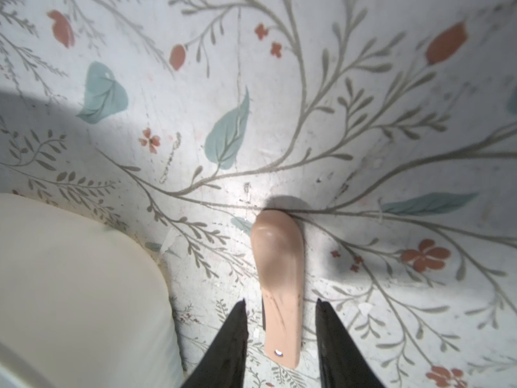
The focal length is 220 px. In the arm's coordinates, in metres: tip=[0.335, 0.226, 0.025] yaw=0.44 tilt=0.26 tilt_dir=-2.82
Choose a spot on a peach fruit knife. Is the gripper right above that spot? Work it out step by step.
Peach fruit knife: at (279, 288)
Spot straight below the gripper: (289, 301)
Error right in the image ≈ -0.005 m
Error up in the image ≈ 0.007 m
Image right, in the arm's axes = (cos(yaw), sin(yaw)) = (cos(0.44), sin(0.44)) = (0.905, 0.426)
Image up, in the arm's axes = (-sin(yaw), cos(yaw)) = (-0.426, 0.905)
Move = error right * image right + error up * image up = -0.005 * (0.905, 0.426) + 0.007 * (-0.426, 0.905) = (-0.008, 0.004) m
Goal = tip + move = (0.335, 0.226) + (-0.008, 0.004) = (0.327, 0.230) m
Length of the move = sqrt((-0.008)^2 + 0.004^2) = 0.009 m
Lined up (within 0.02 m)? 0.009 < 0.02, so yes
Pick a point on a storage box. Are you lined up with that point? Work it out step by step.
Storage box: at (67, 286)
Spot straight below the gripper: (289, 301)
Error right in the image ≈ -0.091 m
Error up in the image ≈ 0.012 m
Image right, in the arm's axes = (cos(yaw), sin(yaw)) = (cos(0.44), sin(0.44)) = (0.905, 0.426)
Image up, in the arm's axes = (-sin(yaw), cos(yaw)) = (-0.426, 0.905)
Move = error right * image right + error up * image up = -0.091 * (0.905, 0.426) + 0.012 * (-0.426, 0.905) = (-0.087, -0.028) m
Goal = tip + move = (0.335, 0.226) + (-0.087, -0.028) = (0.248, 0.198) m
Length of the move = sqrt((-0.087)^2 + (-0.028)^2) = 0.091 m
Lined up (within 0.02 m)? 0.091 >= 0.02, so no
